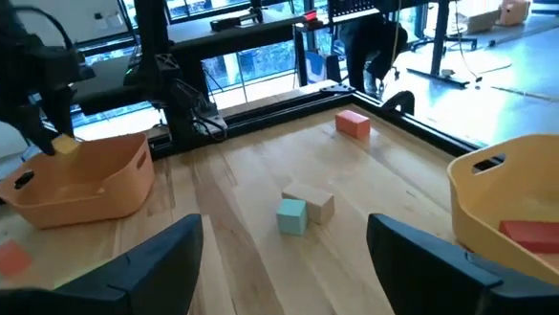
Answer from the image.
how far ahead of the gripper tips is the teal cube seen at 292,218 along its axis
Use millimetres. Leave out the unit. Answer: 223
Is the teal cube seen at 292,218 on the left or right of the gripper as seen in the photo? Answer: right
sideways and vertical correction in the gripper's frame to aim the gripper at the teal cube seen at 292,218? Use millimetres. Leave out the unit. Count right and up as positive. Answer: [28, -121]
